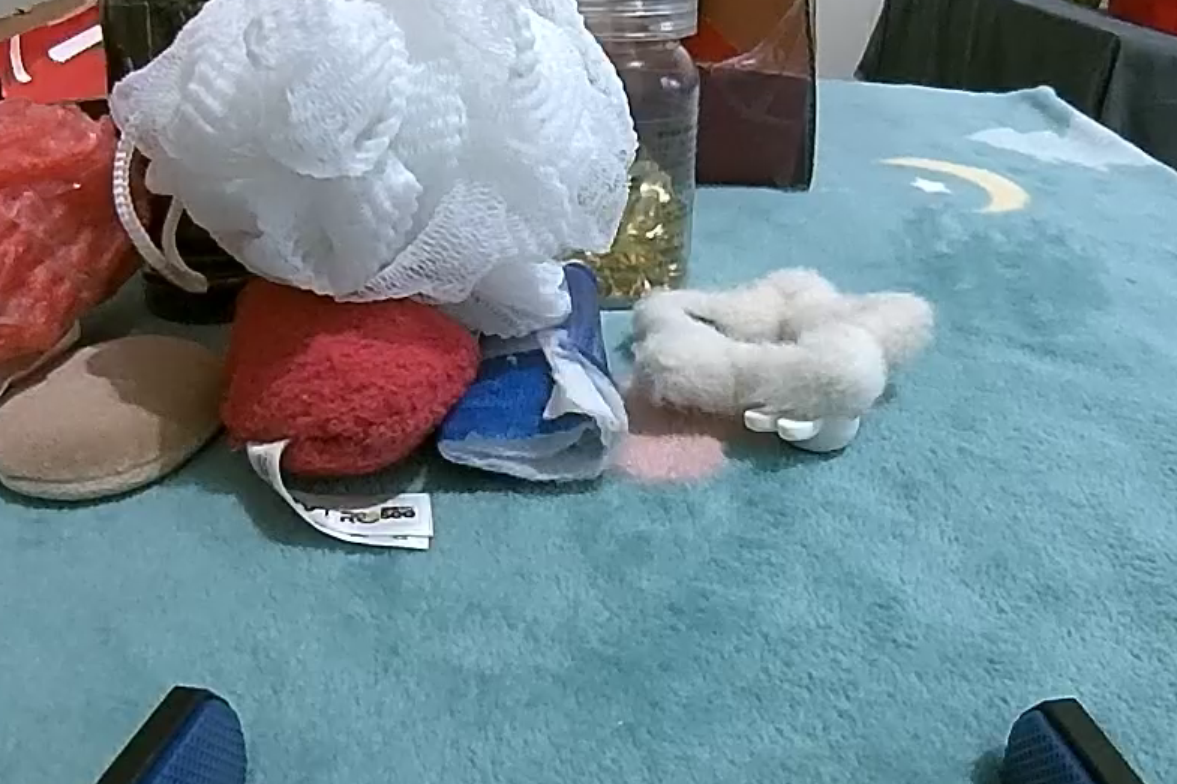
I'm wondering whether the red sponge is less wide than 4 cm.
Answer:
Yes.
Along the viewing direction, how far away is the white pouf? (in centimeters) Reply in plain English.
Answer:
The distance from the camera to the white pouf is 12.6 cm.
Depth to the blue cloth, please. (in centimeters) Reply in plain English.
Answer:
Measured from the camera, the blue cloth is 15.4 cm away.
